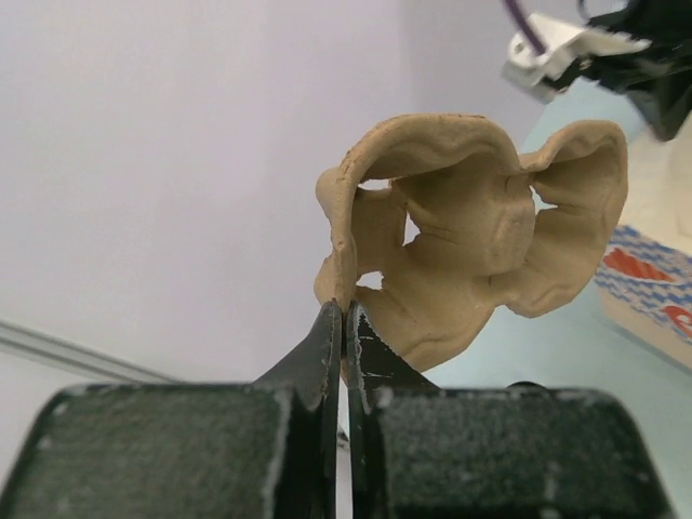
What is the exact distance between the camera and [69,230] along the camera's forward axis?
0.607 metres

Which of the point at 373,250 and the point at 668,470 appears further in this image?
the point at 668,470

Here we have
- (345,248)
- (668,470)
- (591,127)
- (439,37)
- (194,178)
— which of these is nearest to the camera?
(345,248)

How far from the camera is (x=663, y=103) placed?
324 millimetres

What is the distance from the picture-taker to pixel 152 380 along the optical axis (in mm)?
711

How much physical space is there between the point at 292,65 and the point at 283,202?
0.218 metres

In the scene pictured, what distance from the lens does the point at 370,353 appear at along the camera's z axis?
9.7cm

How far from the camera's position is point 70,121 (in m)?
0.570

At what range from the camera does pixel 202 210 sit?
67.3 centimetres

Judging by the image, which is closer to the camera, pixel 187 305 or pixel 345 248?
pixel 345 248

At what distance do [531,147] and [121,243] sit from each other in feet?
2.600

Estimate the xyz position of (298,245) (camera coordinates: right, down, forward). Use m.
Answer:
(-0.091, -0.031, 0.760)

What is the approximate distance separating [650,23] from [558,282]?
192 millimetres

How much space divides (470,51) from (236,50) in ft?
1.421

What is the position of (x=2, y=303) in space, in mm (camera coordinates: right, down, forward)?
(-500, 58, 602)

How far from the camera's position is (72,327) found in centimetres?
64.8

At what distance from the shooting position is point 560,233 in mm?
228

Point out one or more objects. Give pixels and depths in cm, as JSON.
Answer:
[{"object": "pulp carrier", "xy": [470, 250], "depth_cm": 19.0}]
